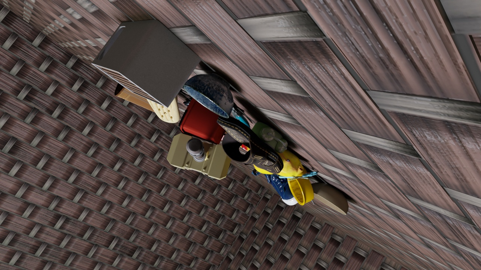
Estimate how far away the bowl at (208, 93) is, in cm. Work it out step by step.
Edge pixels: (187, 79), (232, 109)
Actual span across the view ≈ 11.1 cm
Apparent span = √((232 − 187)² + (109 − 79)²) = 54 px
Focal length ≈ 340 px
Distance from the camera = focal length × actual span / apparent span = 340 × 11.1 / 54 = 69.9 cm
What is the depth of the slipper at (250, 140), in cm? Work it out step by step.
Edge pixels: (217, 119), (277, 174)
Actual span across the view ≈ 20.1 cm
Apparent span = √((277 − 217)² + (174 − 119)²) = 81 px
Distance from the camera = focal length × actual span / apparent span = 340 × 20.1 / 81 = 84.4 cm
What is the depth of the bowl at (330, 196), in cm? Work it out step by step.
Edge pixels: (311, 185), (348, 207)
Actual span across the view ≈ 14.3 cm
Apparent span = √((348 − 311)² + (207 − 185)²) = 43 px
Distance from the camera = focal length × actual span / apparent span = 340 × 14.3 / 43 = 113.1 cm
